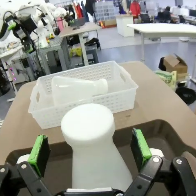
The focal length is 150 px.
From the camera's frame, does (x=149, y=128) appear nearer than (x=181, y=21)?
Yes

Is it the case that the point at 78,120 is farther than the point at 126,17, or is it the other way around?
the point at 126,17

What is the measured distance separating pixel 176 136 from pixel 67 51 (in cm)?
265.3

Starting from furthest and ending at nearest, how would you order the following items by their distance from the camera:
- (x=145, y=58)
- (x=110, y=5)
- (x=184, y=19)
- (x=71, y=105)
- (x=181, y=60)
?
(x=110, y=5) > (x=184, y=19) > (x=145, y=58) > (x=181, y=60) > (x=71, y=105)

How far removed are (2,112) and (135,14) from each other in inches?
204.31

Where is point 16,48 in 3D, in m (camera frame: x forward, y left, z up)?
(1.950, 1.241, 0.784)

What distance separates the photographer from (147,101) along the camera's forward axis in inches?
17.07

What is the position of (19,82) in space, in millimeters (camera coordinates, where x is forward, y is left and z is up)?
(2808, 1661, 343)

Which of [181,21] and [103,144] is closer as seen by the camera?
[103,144]

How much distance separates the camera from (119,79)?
0.49m

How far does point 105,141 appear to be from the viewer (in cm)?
11.4

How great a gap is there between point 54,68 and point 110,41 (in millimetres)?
2738

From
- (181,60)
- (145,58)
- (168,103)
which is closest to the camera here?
(168,103)

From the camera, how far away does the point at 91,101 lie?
0.36 meters

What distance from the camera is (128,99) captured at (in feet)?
1.25

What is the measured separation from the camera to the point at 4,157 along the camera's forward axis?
0.31m

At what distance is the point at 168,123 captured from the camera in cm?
30.5

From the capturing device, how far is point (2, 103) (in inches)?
90.10

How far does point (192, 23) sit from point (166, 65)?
12.125 feet

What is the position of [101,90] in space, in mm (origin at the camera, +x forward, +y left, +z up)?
(452, -12, 22)

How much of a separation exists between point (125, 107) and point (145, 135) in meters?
0.11

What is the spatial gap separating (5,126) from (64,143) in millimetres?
262

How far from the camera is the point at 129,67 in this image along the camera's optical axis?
0.64 meters
